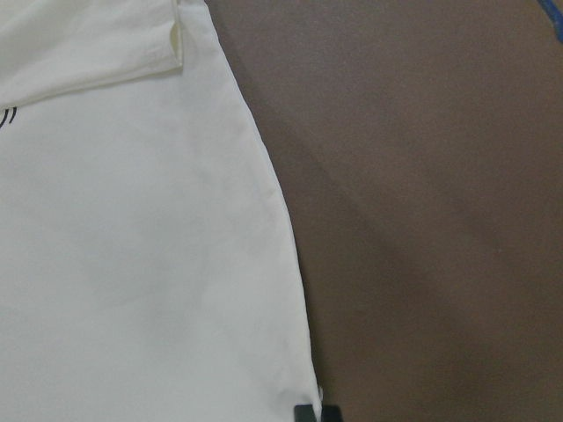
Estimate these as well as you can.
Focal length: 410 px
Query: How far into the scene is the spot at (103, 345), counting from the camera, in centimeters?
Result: around 23.5 centimeters
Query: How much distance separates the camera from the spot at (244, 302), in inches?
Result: around 8.7 inches
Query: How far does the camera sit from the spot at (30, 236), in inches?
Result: around 10.2 inches
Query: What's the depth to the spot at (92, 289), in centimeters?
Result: around 24.3 centimeters
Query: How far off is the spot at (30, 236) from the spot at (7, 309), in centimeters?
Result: around 4.7 centimeters
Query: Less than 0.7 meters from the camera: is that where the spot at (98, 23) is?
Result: yes
